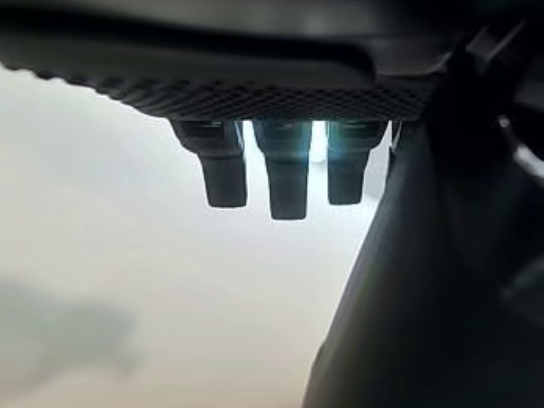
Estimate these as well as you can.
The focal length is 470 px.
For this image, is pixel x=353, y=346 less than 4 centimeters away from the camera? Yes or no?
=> no
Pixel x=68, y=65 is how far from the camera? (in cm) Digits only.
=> 6.5
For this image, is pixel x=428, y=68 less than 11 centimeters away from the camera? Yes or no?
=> yes
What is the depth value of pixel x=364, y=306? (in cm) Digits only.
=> 7.8
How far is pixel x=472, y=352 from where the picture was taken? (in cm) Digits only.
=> 6.4
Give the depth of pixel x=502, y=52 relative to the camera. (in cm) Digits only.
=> 5.6
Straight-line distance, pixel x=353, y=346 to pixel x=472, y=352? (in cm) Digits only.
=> 2.2
